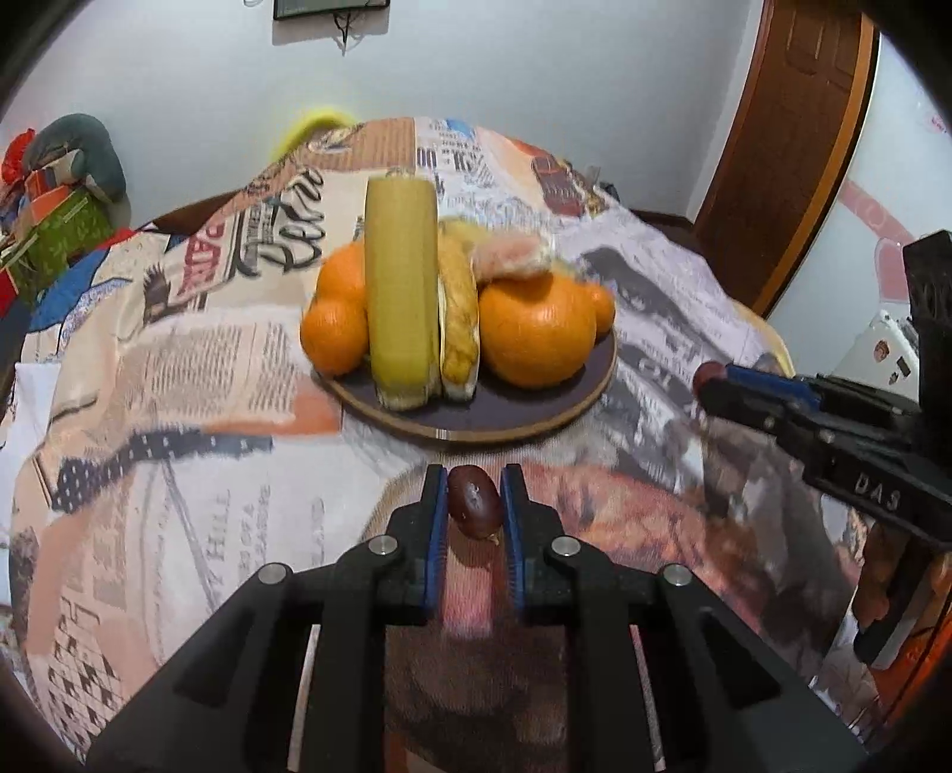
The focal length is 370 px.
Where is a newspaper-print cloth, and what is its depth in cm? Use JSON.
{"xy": [179, 357], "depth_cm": 17.4}
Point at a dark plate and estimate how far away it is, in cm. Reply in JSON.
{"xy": [536, 410], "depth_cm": 18.7}
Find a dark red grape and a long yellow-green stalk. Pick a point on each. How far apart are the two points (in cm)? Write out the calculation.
Dark red grape: at (475, 501), depth ≈ 11.8 cm
Long yellow-green stalk: at (402, 291), depth ≈ 15.9 cm
Difference across the image ≈ 8.7 cm
Depth difference = 15.9 - 11.8 = 4.1 cm
Straight-line distance = √(difference across the image² + depth difference²) = √(8.7² + 4.1²) = 9.6 cm
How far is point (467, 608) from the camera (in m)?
0.12
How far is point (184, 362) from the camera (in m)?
0.17
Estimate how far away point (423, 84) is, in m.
1.03
